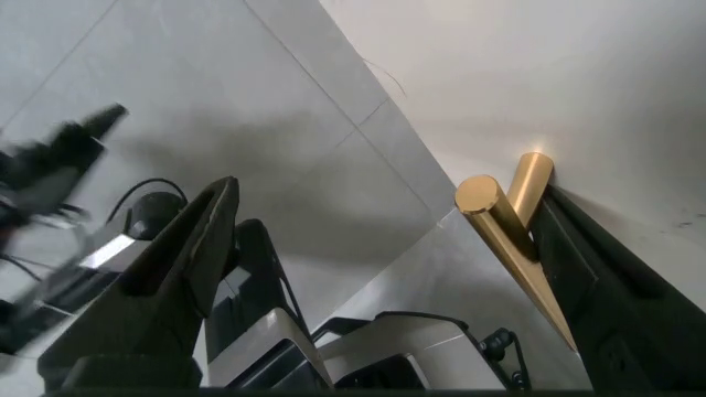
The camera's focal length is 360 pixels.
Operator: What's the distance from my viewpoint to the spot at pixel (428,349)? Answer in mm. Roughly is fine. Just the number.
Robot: 725
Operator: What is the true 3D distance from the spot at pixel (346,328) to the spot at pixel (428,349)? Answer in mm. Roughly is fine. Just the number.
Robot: 208
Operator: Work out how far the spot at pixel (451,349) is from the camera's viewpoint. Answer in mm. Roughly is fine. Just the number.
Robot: 707
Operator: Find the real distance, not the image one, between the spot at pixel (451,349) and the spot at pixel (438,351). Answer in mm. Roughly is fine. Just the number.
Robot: 26
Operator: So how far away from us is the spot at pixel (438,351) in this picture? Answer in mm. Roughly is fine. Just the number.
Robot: 714
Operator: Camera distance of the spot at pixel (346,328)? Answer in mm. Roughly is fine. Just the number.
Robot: 851
